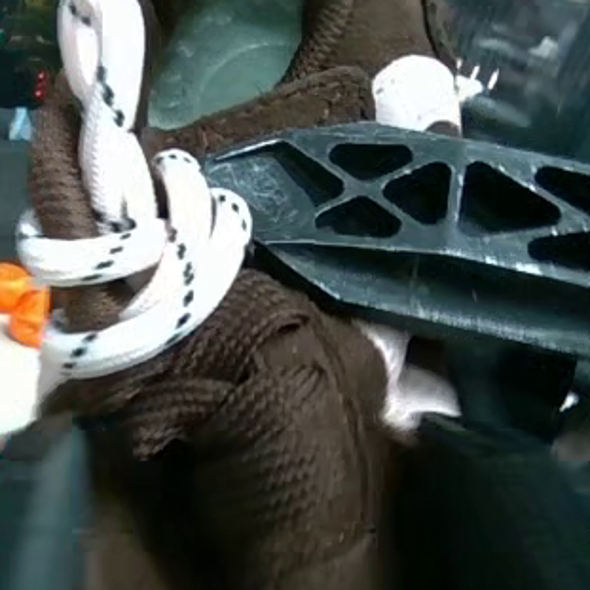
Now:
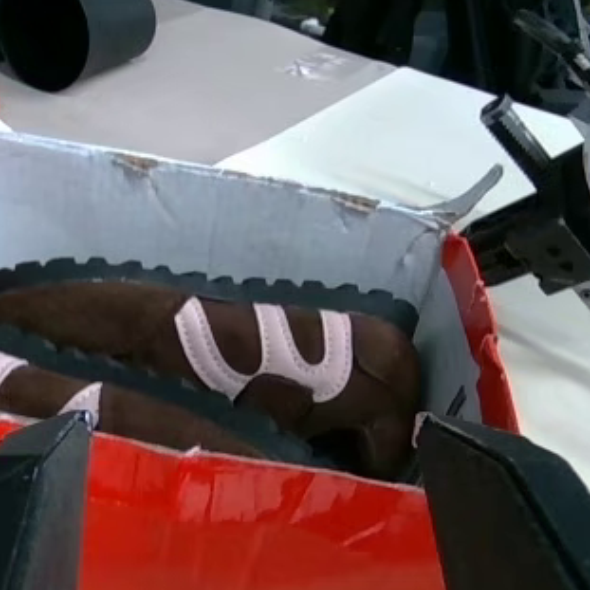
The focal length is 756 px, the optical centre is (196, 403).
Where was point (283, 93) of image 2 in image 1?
hidden
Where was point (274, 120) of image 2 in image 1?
hidden
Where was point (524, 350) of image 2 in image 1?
hidden
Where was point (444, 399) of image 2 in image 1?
out of view
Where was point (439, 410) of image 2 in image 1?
out of view
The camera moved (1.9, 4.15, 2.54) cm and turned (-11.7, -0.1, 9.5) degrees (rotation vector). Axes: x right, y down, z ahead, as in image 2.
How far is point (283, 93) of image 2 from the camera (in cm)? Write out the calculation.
Same point in image 1: hidden, so can't triangulate
Estimated depth ≈ 58.0 cm
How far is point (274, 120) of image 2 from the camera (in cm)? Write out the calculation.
Same point in image 1: hidden, so can't triangulate
Estimated depth ≈ 53.4 cm
